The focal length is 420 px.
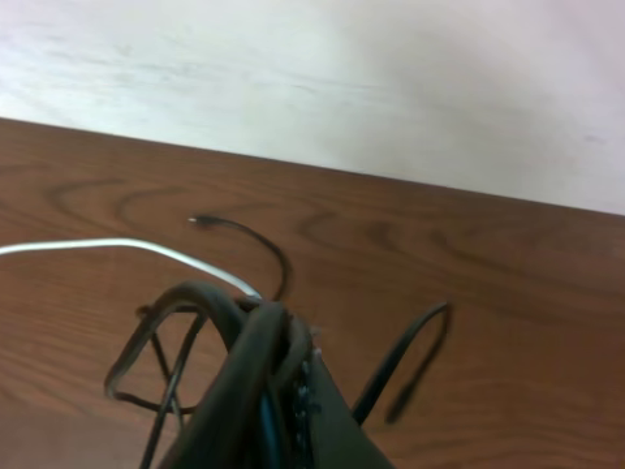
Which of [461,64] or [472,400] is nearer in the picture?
[461,64]

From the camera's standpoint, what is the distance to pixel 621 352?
50.4cm

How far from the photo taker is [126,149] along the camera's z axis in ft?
1.851

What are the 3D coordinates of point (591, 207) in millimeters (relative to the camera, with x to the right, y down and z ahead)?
(355, -34, 568)

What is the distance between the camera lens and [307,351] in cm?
8.8

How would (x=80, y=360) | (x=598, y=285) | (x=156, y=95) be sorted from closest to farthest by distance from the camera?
(x=80, y=360), (x=156, y=95), (x=598, y=285)

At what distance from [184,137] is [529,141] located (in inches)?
16.29

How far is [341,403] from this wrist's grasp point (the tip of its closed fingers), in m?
0.031

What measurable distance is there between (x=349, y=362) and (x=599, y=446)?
267 millimetres

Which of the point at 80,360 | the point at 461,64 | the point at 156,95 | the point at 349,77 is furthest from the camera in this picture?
the point at 156,95

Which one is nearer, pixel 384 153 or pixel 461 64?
pixel 461 64

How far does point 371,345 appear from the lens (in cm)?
48.5

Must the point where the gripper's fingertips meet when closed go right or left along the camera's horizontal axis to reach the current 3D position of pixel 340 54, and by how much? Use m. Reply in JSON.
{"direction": "right", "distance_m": 0.034}

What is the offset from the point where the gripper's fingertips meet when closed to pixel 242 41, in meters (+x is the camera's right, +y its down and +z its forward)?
(-0.058, -0.219, 0.302)

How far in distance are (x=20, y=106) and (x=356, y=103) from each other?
17.95 inches

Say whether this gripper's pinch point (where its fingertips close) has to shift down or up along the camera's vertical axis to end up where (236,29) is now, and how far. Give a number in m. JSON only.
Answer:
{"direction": "up", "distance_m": 0.225}

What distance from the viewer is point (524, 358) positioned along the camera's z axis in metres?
0.493

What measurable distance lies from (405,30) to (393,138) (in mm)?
148

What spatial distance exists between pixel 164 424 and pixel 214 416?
43.3 cm

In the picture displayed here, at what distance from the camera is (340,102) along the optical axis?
456mm

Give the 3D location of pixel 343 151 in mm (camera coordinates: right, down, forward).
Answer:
(37, -103, 534)

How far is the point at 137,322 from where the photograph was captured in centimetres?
47.4

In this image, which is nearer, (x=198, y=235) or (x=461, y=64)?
(x=461, y=64)

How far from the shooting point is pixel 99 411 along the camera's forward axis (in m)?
0.433

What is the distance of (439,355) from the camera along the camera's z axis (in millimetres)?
487

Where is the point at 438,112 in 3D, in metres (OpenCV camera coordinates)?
(0.129, -0.127, 0.450)

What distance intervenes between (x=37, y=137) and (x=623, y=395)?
792mm
